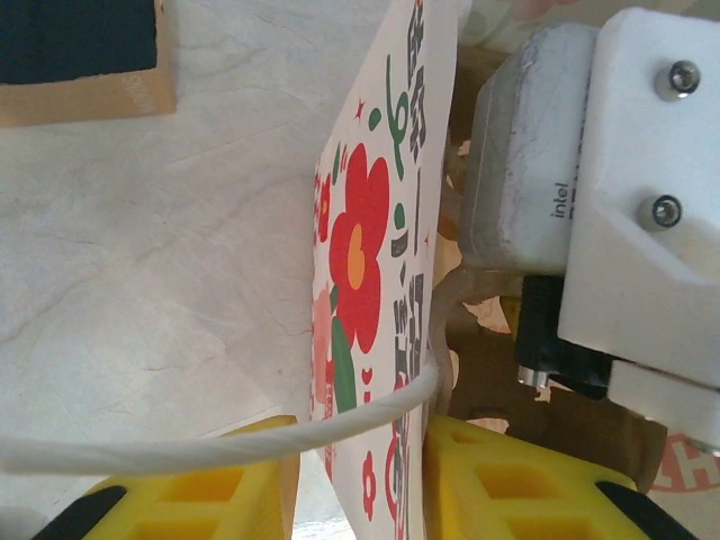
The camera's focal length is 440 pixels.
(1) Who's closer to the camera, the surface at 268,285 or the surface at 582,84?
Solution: The surface at 582,84
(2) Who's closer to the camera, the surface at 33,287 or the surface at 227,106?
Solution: The surface at 33,287
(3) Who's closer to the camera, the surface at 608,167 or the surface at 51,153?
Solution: The surface at 608,167
